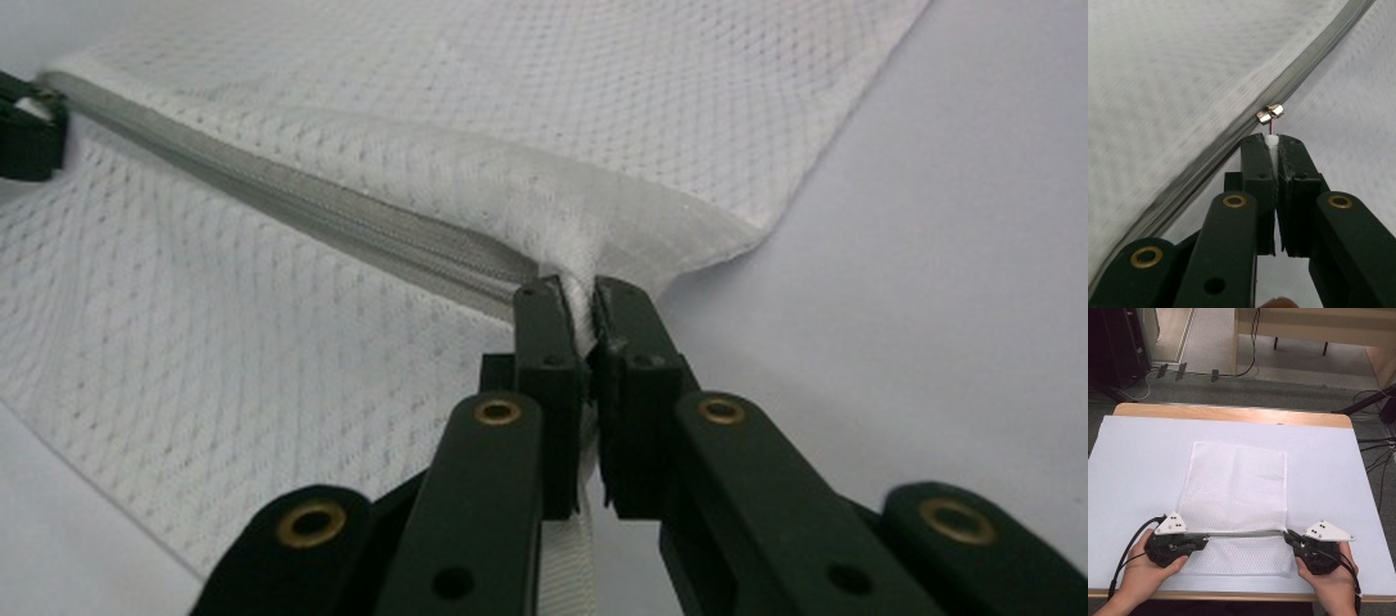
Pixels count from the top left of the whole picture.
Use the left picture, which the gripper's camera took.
[request] From this vantage point, how far off is the surface at (884, 26)? Tell me briefly.
[reply] Roughly 22.6 centimetres.
[request] I want to know how far the zipper near (320, 214) is from the camera. Answer in a sentence.
[reply] It's roughly 16.5 centimetres from the lens.
[request] Now find how far the zipper near (320, 214) is from the surface at (884, 26). Answer in a sentence.
[reply] It's about 23.1 centimetres.
[request] The surface at (847, 271) closer than 7 centimetres to the lens?
[reply] No
[request] Estimate how far from the lens the surface at (416, 211) is. Tell me briefly.
[reply] 14.8 centimetres.
[request] Range to the surface at (994, 121)? Tell me briefly.
[reply] Depth: 19.1 centimetres.
